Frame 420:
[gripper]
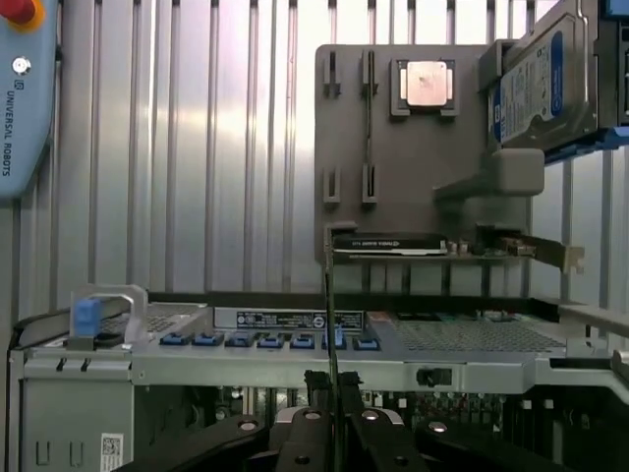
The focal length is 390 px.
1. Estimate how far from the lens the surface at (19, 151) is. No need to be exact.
14in
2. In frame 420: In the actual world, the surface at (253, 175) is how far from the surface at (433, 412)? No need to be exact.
11in
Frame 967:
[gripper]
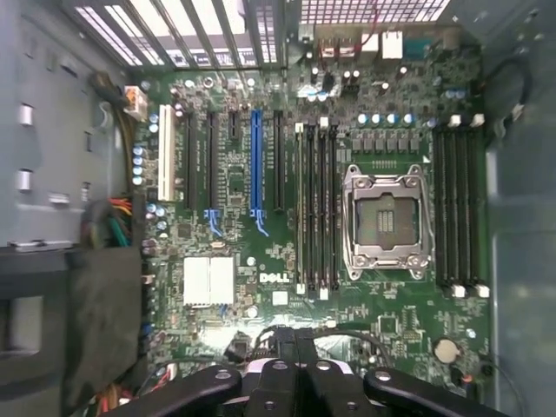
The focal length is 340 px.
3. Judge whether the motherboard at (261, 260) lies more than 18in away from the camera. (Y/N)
N
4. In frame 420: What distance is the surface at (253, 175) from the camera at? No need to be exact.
15in
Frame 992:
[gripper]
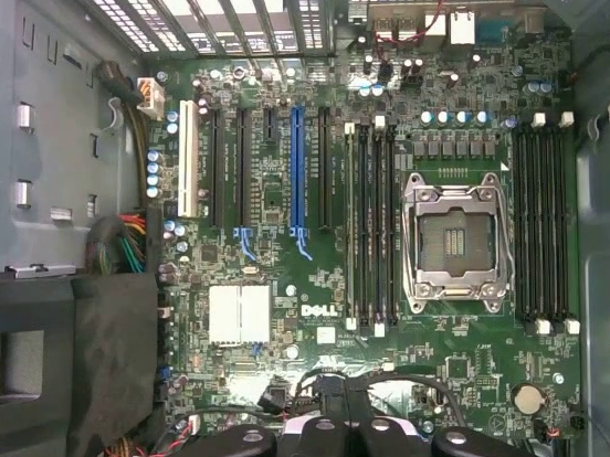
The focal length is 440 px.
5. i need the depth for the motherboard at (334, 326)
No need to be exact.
13in
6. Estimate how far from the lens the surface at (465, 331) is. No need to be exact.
12in
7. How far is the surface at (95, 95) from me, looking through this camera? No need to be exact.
11in
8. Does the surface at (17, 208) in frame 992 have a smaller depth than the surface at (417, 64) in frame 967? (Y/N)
Y
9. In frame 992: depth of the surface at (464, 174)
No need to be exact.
13in
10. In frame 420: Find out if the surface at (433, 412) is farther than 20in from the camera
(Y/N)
N
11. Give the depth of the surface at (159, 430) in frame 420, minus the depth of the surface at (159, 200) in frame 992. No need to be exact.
-3in
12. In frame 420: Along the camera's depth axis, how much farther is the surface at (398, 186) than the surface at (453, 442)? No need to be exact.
11in
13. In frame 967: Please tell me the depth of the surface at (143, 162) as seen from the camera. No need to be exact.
12in
